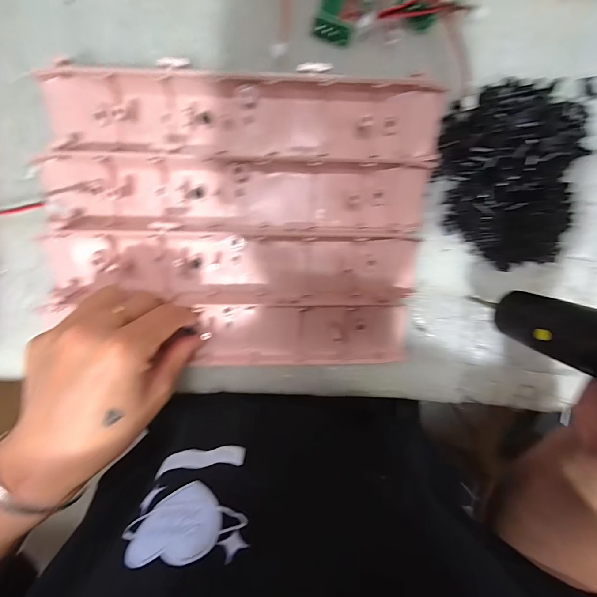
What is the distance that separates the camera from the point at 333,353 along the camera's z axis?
25.8cm

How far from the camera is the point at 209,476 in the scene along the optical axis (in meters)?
0.186

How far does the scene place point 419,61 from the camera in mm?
237

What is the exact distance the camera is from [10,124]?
0.784 ft

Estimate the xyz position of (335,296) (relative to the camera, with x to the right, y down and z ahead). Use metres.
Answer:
(0.029, -0.001, 0.247)

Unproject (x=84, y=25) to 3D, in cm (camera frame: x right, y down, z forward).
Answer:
(-15.4, -19.6, 22.8)

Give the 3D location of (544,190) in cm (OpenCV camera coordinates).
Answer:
(17.7, -7.8, 22.9)

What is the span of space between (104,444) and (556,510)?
0.946ft

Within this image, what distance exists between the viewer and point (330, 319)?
0.857ft

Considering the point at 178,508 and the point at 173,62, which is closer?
the point at 178,508

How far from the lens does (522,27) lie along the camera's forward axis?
232 millimetres

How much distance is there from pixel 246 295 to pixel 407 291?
12.7 cm

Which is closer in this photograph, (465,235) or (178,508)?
(178,508)

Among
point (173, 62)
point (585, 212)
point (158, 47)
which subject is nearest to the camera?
point (173, 62)

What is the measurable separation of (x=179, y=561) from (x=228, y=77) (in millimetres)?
275

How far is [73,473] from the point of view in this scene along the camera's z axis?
6.68 inches

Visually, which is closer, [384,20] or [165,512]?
[165,512]

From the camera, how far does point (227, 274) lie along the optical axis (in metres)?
0.251

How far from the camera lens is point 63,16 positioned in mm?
227

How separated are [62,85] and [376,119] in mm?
220

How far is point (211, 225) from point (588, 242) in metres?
0.303

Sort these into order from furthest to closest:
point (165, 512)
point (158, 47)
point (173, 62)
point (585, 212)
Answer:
point (585, 212) → point (158, 47) → point (173, 62) → point (165, 512)

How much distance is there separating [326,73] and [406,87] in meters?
0.057
